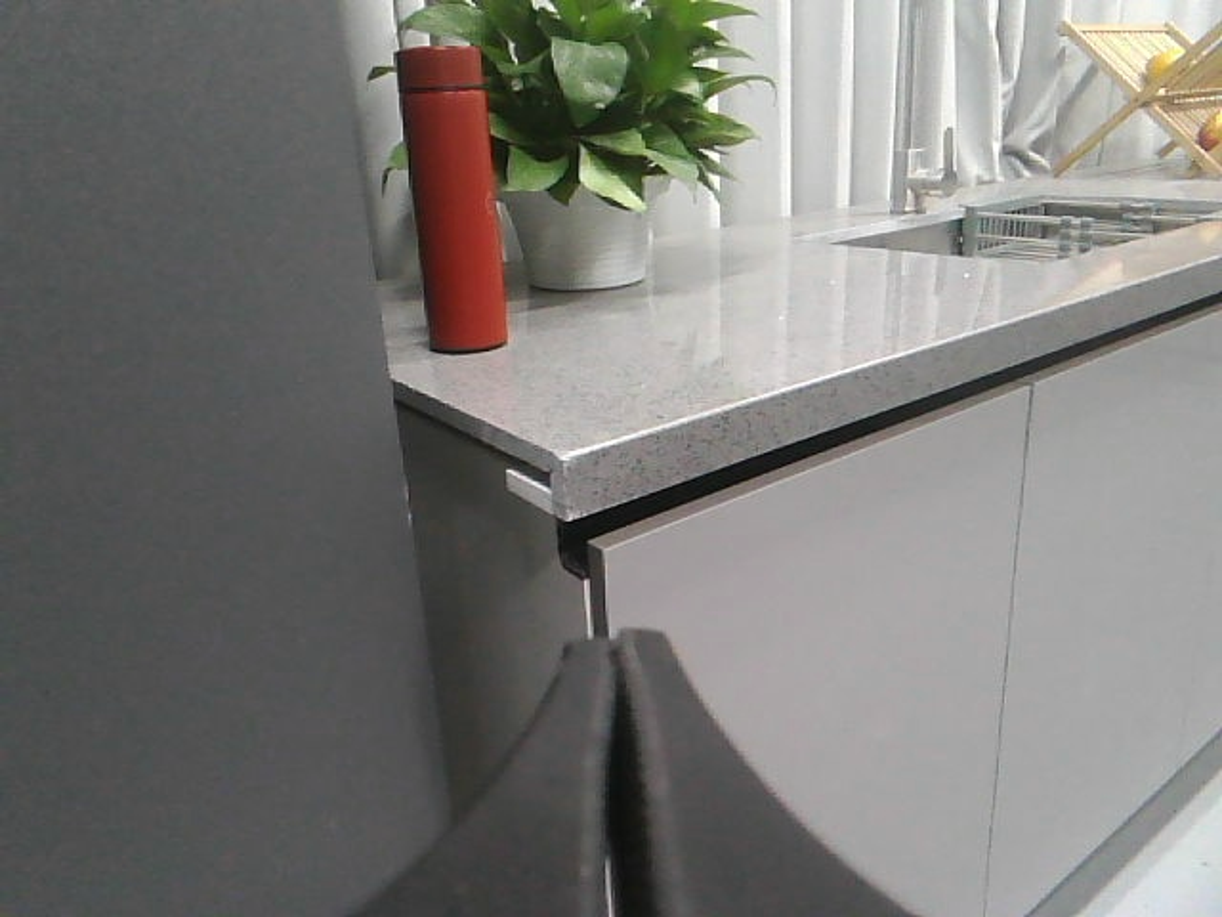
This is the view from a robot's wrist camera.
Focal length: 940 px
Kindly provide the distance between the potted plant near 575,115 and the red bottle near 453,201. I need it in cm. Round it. 21
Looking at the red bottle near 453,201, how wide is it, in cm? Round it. 7
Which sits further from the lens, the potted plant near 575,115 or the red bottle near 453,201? potted plant
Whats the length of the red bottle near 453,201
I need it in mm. 246
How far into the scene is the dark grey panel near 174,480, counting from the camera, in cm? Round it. 47
